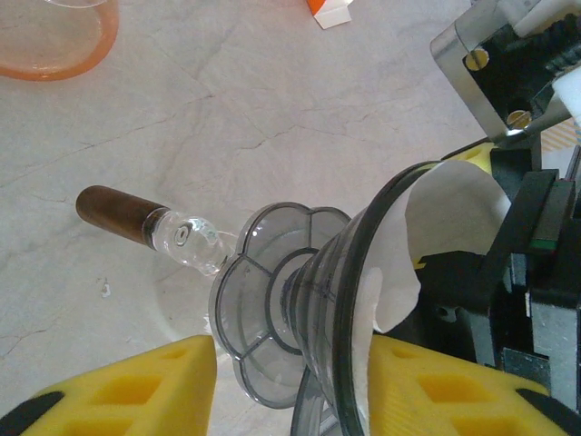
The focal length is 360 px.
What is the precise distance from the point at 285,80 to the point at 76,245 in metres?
0.217

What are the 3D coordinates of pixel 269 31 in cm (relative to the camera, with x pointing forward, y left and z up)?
(31.5, 1.4, 16.7)

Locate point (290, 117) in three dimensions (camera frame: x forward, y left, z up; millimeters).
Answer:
(321, -5, 91)

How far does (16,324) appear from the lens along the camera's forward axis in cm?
19.6

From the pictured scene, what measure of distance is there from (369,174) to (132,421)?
34.4 cm

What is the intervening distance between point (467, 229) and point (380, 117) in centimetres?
29.3

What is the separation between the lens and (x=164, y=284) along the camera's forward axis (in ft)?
0.800

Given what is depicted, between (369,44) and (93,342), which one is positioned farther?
(369,44)

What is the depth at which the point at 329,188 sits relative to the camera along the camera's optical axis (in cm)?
33.9

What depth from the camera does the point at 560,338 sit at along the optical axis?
8.6cm

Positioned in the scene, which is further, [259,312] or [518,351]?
[259,312]

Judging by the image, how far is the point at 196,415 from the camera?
0.068 metres

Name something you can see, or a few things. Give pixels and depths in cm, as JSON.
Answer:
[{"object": "white filter", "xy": [444, 227], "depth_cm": 12.4}]

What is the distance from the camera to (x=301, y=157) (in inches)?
12.73

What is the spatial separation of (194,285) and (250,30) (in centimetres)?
21.8

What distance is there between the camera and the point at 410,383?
66mm

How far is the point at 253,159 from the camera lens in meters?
0.294

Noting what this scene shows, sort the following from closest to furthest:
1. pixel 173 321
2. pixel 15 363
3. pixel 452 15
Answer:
pixel 15 363, pixel 173 321, pixel 452 15
